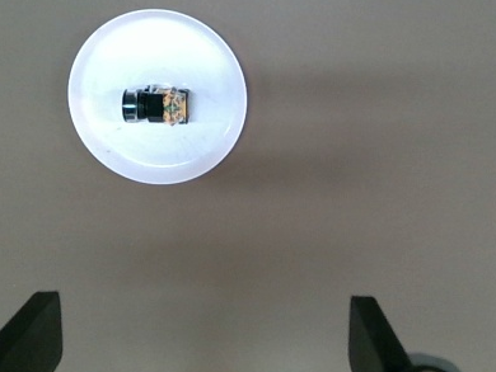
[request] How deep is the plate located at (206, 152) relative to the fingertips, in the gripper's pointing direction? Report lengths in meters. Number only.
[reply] 0.374
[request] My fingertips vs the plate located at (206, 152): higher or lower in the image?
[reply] lower
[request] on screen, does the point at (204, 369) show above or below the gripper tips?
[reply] below
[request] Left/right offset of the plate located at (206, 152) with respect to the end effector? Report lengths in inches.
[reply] left 1.0
